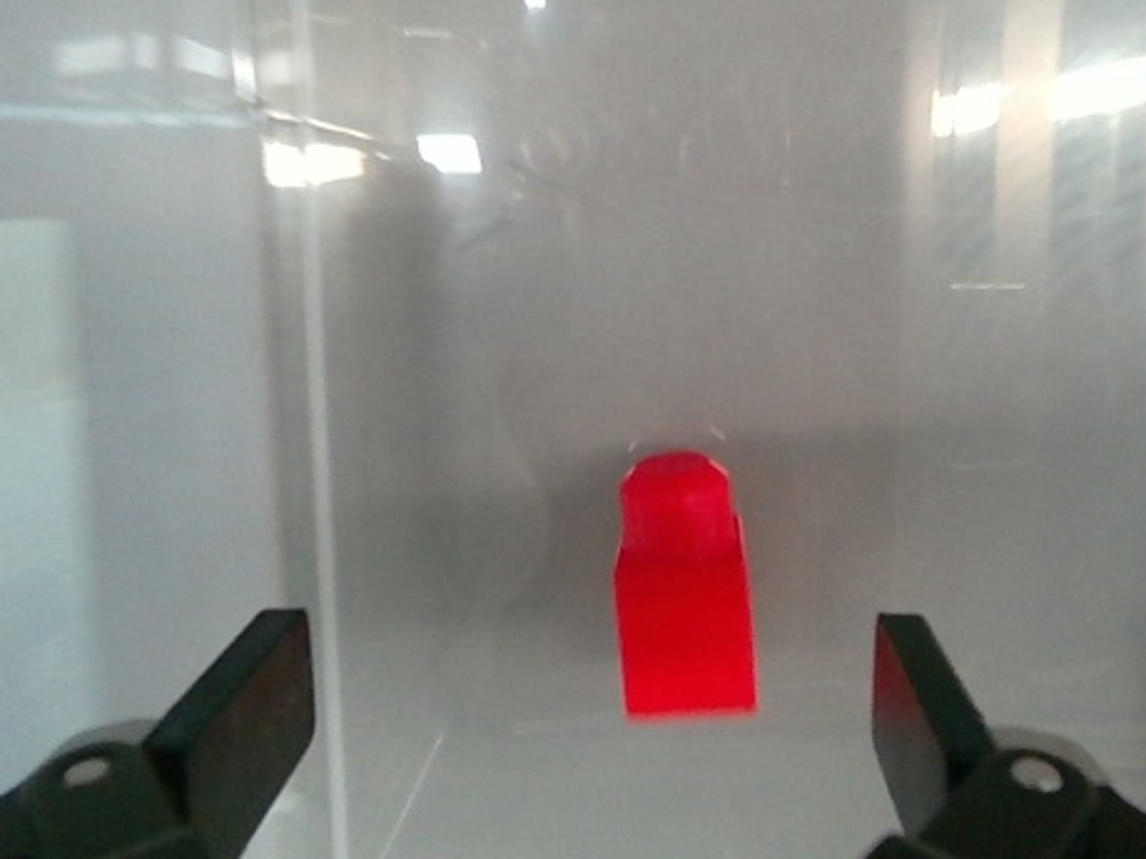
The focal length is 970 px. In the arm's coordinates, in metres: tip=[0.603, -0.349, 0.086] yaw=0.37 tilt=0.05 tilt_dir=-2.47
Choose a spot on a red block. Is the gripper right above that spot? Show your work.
Red block: pixel (681, 581)
Going straight down, the gripper lands at: (620, 555)
Offset right in the picture: about 0.014 m
Offset up in the picture: about -0.005 m
Picture right, in the arm's axes = (cos(yaw), sin(yaw)) = (cos(0.37), sin(0.37)) = (0.932, 0.362)
Picture up, in the arm's axes = (-sin(yaw), cos(yaw)) = (-0.362, 0.932)
Move = offset right * picture right + offset up * picture up = 0.014 * (0.932, 0.362) + (-0.005) * (-0.362, 0.932) = (0.015, 0.000) m
New position = tip + move = (0.603, -0.349) + (0.015, 0.000) = (0.618, -0.349) m
Length of the move = sqrt(0.015^2 + 0.000^2) = 0.015 m
Lined up (within 0.02 m)? 0.015 < 0.02, so yes
